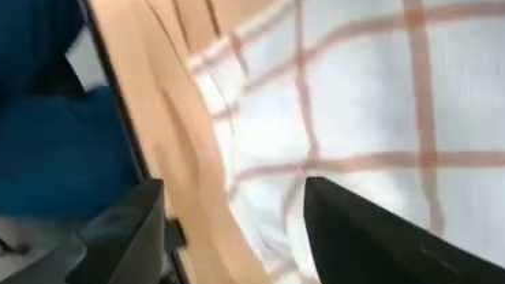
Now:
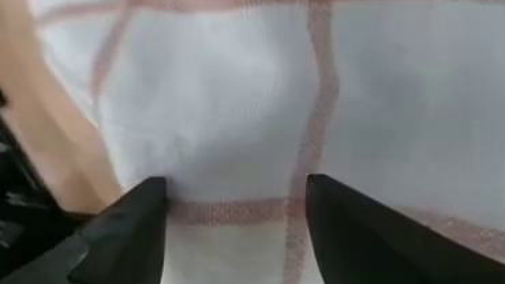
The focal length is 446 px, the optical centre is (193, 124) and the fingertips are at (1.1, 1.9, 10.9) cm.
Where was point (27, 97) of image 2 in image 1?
[205, 245]
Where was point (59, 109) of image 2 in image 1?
[230, 255]
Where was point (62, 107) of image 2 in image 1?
[234, 252]
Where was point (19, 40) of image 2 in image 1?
[207, 199]
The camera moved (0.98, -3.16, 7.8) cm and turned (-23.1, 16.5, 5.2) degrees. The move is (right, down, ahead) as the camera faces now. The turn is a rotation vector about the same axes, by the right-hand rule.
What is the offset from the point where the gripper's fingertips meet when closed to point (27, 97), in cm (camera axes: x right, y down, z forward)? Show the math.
In image 1: (205, 245)
Lens distortion: small
Corrected for the turn = (205, 245) rotated by (23.1, -16.5, -5.2) degrees = (76, 66)
Parallax in x = 76 - 27 = 49 px
Pixels from centre = 76 - 193 = -117 px
Depth = (focal length × move right - pixels from centre × move ahead) / parallax = (446 × 0.98 - (-117) × 7.8) / 49 = (437.08 - (-912.6)) / 49 = 1349.68 / 49 = 27.5 cm
Right of the camera = (x - centre x) × depth / focal length = (27 - 193) × 27.5 / 446 = -10.2 cm
Down from the camera = (y - centre y) × depth / focal length = (97 - 124) × 27.5 / 446 = -1.7 cm
From the fingertips = (right, down, depth) - fingertips = (-10.2, -1.7, 27.5) - (1.1, 1.9, 10.9) = (-11.3, -3.6, 16.6) cm
Between the fingers? no
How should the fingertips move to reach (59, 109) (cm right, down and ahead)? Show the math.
In image 1: (230, 255)
Lens distortion: small
Corrected for the turn = (230, 255) rotated by (23.1, -16.5, -5.2) degrees = (103, 73)
Parallax in x = 103 - 59 = 44 px
Pixels from centre = 103 - 193 = -90 px
Depth = (focal length × move right - pixels from centre × move ahead) / parallax = (446 × 0.98 - (-90) × 7.8) / 44 = (437.08 - (-702)) / 44 = 1139.08 / 44 = 25.9 cm
Right of the camera = (x - centre x) × depth / focal length = (59 - 193) × 25.9 / 446 = -7.8 cm
Down from the camera = (y - centre y) × depth / focal length = (109 - 124) × 25.9 / 446 = -0.9 cm
From the fingertips = (right, down, depth) - fingertips = (-7.8, -0.9, 25.9) - (1.1, 1.9, 10.9) = (-8.9, -2.8, 15.0) cm
Between the fingers? no
